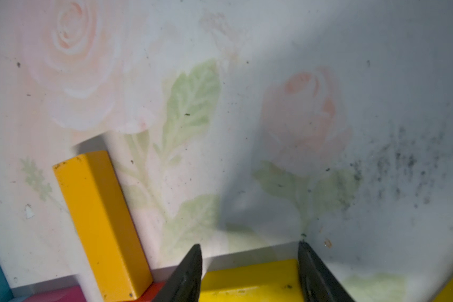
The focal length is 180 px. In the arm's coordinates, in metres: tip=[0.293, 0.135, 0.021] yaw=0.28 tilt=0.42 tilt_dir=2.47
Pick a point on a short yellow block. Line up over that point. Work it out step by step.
Short yellow block: at (250, 277)
Going straight down, the gripper lands at: (255, 238)
Gap right in the picture ≈ -0.002 m
Gap up in the picture ≈ -0.016 m
Picture right, in the arm's axes = (cos(yaw), sin(yaw)) = (cos(0.28), sin(0.28)) = (0.961, 0.276)
Picture up, in the arm's axes = (-sin(yaw), cos(yaw)) = (-0.276, 0.961)
Move = gap right × picture right + gap up × picture up = -0.002 × (0.961, 0.276) + (-0.016) × (-0.276, 0.961) = (0.002, -0.016) m
Goal = tip + move = (0.293, 0.135) + (0.002, -0.016) = (0.295, 0.119) m
Distance to move = √(0.002² + (-0.016)²) = 0.016 m
Lined up before the move (within 0.02 m)? 0.016 < 0.02, so yes
